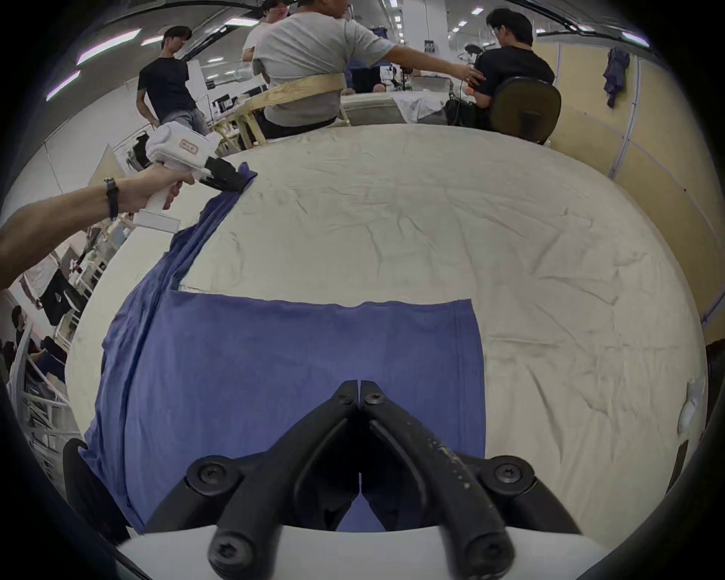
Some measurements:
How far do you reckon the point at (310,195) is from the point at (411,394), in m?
0.313
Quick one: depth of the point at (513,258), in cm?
19.7
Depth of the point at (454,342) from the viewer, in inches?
6.2
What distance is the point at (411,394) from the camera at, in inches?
5.6
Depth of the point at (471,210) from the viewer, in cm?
25.0
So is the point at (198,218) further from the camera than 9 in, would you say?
Yes.
